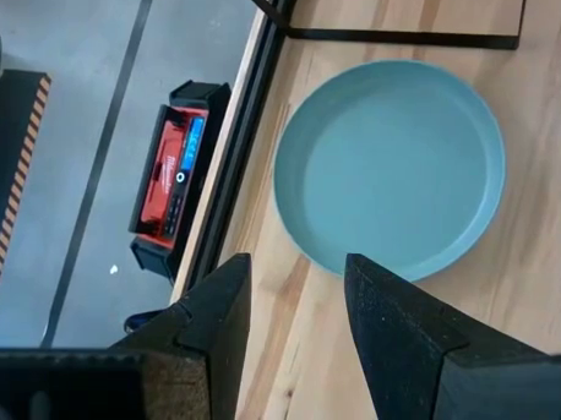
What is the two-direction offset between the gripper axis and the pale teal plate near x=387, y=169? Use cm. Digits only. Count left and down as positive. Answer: [-9.1, 3.3]
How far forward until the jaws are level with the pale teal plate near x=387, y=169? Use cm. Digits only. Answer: 23.0
